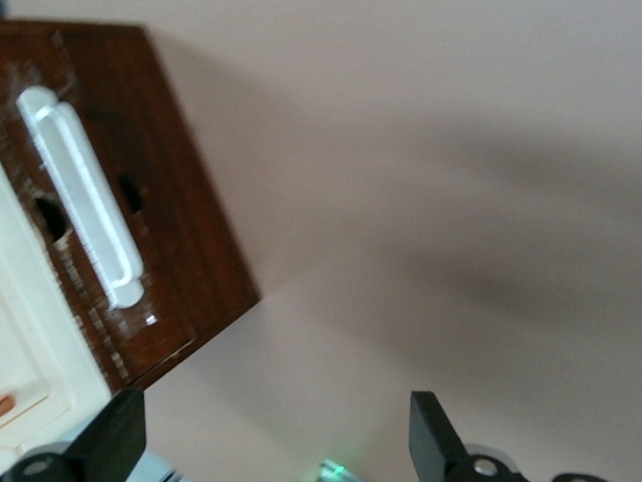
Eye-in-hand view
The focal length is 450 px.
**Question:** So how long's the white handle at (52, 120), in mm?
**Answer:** Roughly 211 mm at its longest.

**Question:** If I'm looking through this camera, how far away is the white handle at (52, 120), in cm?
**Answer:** The camera is 39.1 cm from the white handle at (52, 120).

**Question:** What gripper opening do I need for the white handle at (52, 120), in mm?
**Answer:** Looks like 40 mm.

